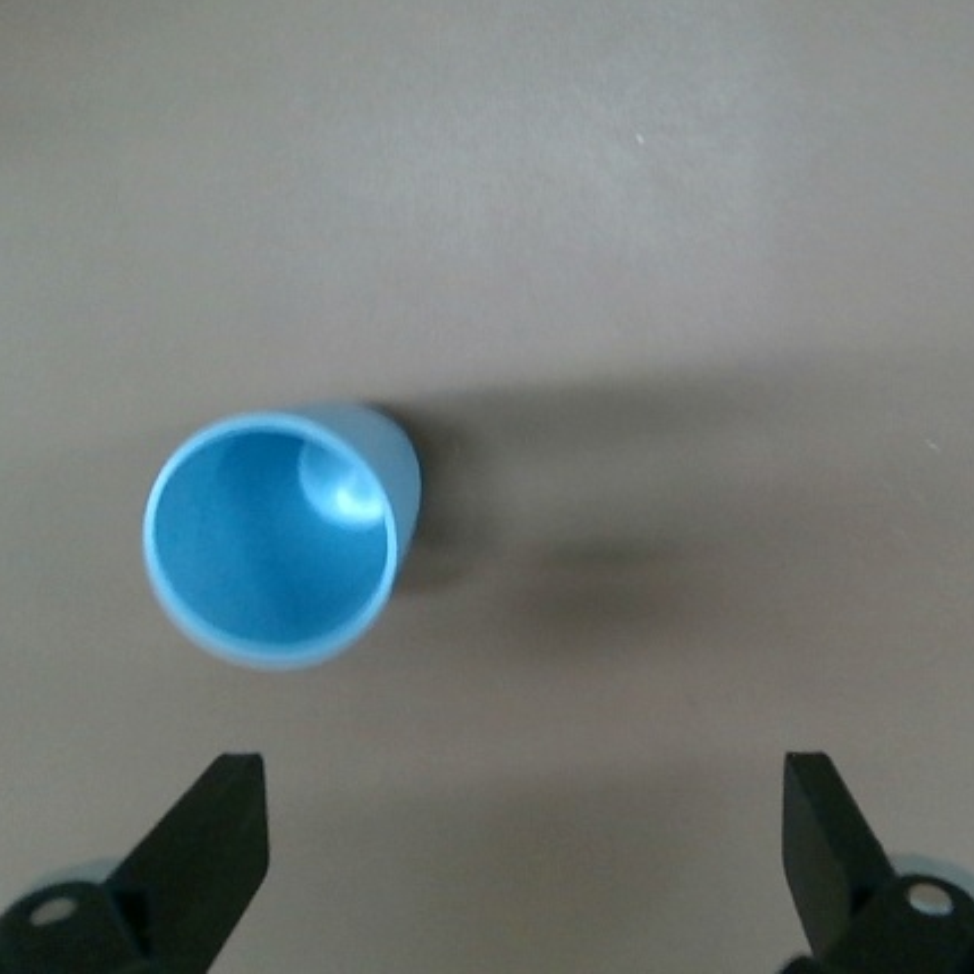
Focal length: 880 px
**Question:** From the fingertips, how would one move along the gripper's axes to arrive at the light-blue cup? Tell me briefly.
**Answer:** 113 mm left, 16 mm up and 197 mm forward.

